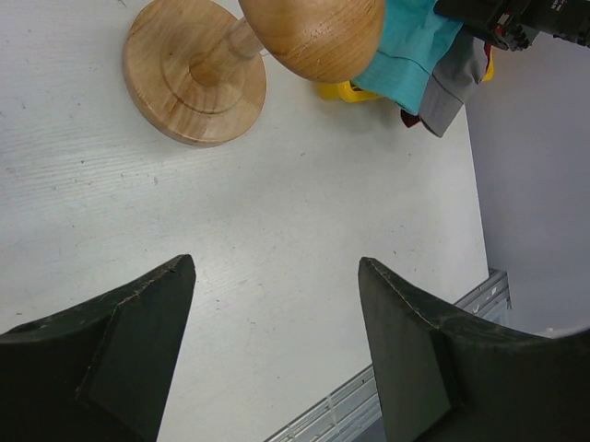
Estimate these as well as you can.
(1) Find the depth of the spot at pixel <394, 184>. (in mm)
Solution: 588 mm.
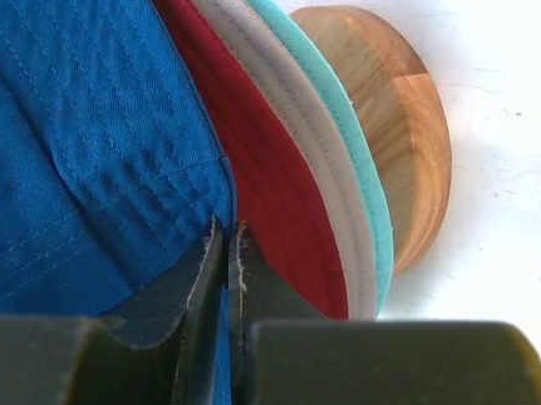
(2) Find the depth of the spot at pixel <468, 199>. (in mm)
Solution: 216 mm.
